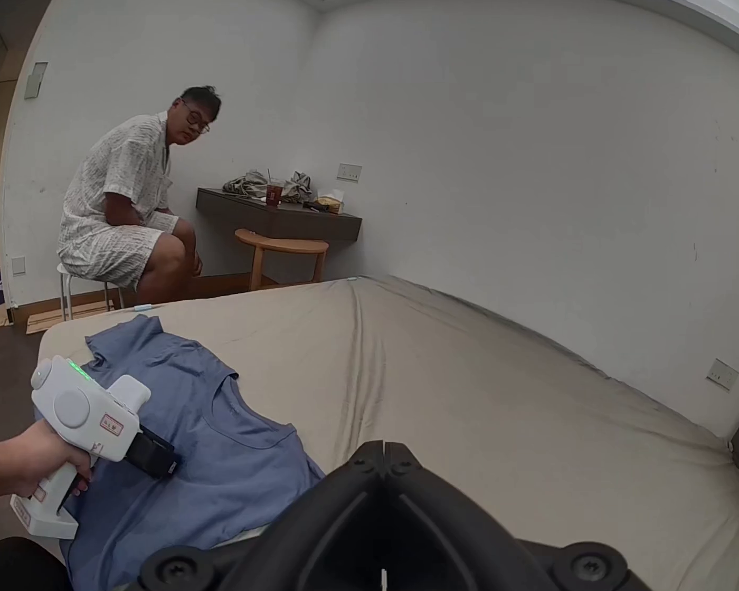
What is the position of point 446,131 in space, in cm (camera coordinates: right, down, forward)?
(37.5, -82.8, 133.6)

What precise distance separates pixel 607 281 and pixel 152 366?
151.1cm

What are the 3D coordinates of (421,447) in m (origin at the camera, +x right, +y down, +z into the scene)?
(0.090, 0.263, 0.472)

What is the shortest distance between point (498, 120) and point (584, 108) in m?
0.41

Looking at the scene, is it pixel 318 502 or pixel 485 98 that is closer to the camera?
pixel 318 502

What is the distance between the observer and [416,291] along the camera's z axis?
1.41m

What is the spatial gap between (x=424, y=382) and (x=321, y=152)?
5.571ft

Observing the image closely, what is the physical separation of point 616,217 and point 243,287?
2.43m

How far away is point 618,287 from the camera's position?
0.96 m

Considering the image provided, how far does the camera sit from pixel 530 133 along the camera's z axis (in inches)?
43.33

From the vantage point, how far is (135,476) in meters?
0.27

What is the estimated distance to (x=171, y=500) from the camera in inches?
10.38

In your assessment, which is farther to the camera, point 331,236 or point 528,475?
point 331,236

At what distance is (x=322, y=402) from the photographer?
0.53 metres

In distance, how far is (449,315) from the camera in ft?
3.89

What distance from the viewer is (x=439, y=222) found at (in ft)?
4.68

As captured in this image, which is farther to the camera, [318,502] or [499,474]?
[499,474]

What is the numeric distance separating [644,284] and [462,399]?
984mm

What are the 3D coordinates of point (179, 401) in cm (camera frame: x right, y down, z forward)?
(-32.7, 17.4, 42.8)

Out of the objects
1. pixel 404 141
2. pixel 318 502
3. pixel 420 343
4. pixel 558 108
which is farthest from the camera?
pixel 404 141

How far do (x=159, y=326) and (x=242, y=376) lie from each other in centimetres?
26.0

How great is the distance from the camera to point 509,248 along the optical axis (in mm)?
1239

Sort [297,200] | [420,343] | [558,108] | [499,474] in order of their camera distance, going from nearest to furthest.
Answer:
[499,474]
[420,343]
[558,108]
[297,200]
